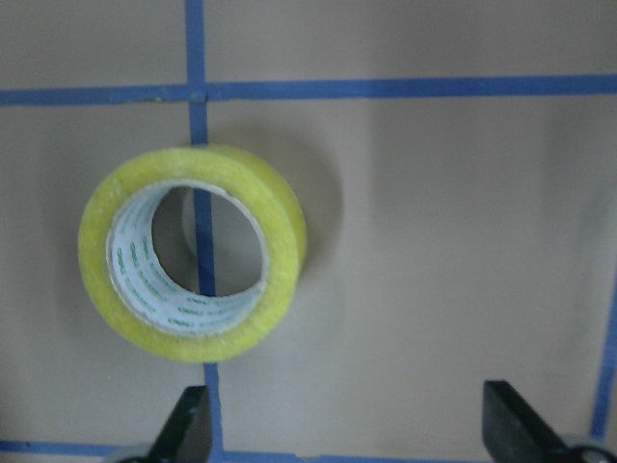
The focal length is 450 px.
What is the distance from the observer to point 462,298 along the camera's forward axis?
0.869ft

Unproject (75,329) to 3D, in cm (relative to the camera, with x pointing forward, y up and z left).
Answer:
(29.4, -6.3, 15.4)

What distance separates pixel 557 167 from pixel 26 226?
316 millimetres

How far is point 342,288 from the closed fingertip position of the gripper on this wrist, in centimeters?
11.3

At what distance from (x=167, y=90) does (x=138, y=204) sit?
0.07 meters

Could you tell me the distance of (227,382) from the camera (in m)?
0.29

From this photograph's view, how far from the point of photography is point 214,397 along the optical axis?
0.969ft

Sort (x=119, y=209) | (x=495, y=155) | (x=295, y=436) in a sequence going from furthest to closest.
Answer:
1. (x=295, y=436)
2. (x=495, y=155)
3. (x=119, y=209)

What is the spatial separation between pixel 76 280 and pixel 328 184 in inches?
6.79

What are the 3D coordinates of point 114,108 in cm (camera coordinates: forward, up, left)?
(25.8, 7.2, 11.3)

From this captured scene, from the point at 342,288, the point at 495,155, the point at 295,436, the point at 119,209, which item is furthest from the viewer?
the point at 295,436

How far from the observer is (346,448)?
0.30 meters

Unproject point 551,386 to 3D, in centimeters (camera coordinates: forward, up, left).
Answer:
(27.3, -9.4, -14.8)

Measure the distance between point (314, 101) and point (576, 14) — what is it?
0.14 m

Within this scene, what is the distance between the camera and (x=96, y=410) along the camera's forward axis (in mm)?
307

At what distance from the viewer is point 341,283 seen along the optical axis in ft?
0.89

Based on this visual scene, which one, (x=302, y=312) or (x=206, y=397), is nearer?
(x=206, y=397)

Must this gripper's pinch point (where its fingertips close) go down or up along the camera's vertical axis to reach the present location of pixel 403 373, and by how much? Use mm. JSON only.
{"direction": "down", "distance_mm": 30}

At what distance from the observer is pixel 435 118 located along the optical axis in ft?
0.80

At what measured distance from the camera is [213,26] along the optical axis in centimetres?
24.2

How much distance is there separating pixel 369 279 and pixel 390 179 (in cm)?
6.0

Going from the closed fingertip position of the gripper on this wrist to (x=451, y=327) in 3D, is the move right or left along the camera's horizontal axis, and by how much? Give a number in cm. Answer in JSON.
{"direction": "right", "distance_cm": 7.3}

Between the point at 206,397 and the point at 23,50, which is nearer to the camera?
the point at 206,397

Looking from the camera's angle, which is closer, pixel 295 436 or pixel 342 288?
pixel 342 288

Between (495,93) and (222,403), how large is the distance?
0.825 feet

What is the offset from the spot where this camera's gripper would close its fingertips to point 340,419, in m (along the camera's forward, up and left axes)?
(0.131, -0.063, -0.008)

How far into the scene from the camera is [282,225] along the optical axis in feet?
0.71
